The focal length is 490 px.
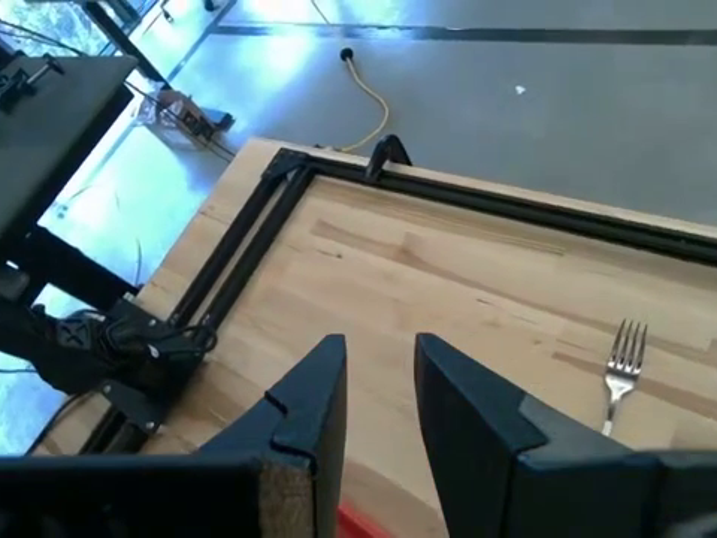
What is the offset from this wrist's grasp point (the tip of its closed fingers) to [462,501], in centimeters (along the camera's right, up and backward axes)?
(1.1, -1.8, 3.1)

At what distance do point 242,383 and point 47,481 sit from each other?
0.601 m

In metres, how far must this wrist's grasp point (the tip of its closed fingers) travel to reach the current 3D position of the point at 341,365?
0.023

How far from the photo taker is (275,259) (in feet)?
2.268

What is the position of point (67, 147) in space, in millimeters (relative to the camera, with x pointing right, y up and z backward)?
(-507, 212, -823)

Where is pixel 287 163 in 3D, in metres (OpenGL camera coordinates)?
(-0.110, 0.162, -0.748)

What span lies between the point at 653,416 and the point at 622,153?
4.340ft

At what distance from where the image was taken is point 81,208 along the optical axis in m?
2.567

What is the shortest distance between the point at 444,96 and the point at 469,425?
203.5 cm

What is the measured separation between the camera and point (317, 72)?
236.8 cm

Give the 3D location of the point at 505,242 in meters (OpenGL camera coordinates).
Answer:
(0.169, 0.030, -0.570)

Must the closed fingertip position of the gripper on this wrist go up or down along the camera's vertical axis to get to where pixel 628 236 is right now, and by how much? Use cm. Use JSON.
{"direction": "up", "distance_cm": 5.2}

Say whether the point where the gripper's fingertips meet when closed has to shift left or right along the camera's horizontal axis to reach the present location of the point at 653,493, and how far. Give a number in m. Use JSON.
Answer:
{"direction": "right", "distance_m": 0.018}

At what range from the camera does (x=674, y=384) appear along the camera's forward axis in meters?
0.436

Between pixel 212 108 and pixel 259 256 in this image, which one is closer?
pixel 259 256

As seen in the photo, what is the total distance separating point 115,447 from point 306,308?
30.4cm

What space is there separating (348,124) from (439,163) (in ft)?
1.672

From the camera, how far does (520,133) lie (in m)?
1.718

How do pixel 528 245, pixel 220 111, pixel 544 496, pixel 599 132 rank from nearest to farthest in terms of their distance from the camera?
pixel 544 496
pixel 528 245
pixel 599 132
pixel 220 111

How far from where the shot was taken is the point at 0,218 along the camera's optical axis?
2.544ft

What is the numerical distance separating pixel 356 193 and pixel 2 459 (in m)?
0.674

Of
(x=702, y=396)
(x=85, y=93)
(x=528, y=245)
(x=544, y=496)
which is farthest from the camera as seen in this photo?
(x=85, y=93)

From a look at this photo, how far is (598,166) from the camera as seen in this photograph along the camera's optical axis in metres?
1.535

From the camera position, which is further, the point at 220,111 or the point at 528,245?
the point at 220,111

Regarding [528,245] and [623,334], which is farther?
[528,245]

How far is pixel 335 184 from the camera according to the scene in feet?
2.367

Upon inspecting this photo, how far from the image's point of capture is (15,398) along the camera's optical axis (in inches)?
77.53
